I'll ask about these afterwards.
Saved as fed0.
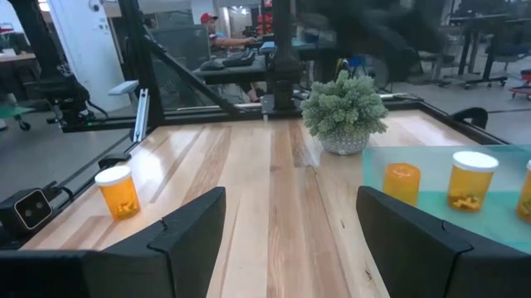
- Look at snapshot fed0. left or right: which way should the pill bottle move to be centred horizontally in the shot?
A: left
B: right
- A: left
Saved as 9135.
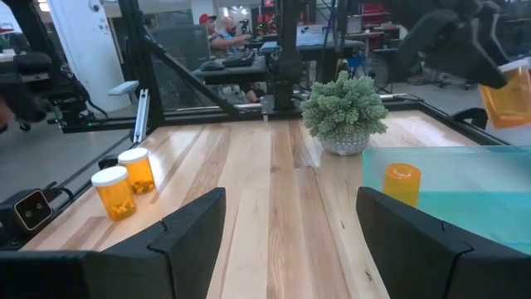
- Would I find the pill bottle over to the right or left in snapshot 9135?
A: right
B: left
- B: left
